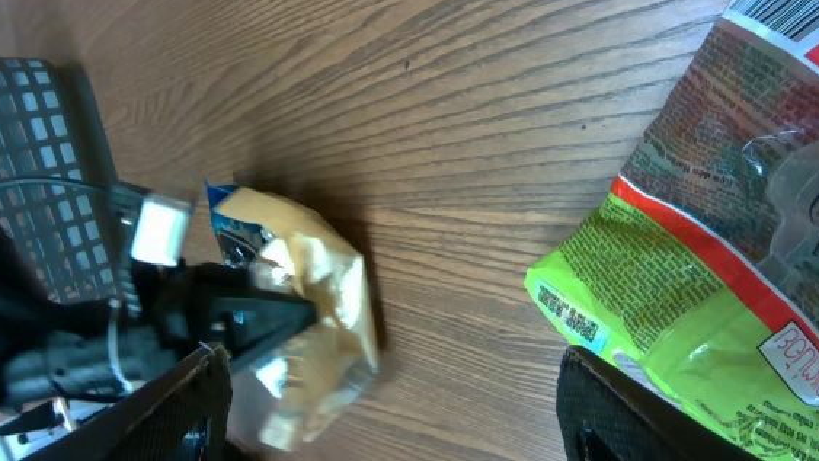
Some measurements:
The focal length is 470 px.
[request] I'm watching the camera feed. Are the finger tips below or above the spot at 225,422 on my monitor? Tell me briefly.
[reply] In the picture, the finger tips are above the spot at 225,422.
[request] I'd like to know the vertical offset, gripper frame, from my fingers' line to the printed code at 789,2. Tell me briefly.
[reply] 6.6 centimeters up in the wrist view.
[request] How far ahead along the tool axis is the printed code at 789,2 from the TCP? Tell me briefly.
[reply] About 7.2 centimeters.
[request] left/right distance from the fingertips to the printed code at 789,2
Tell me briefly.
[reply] 11.2 centimeters right, roughly.
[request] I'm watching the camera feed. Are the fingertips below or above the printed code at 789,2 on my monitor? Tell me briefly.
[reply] The fingertips appear below the printed code at 789,2 in the image.
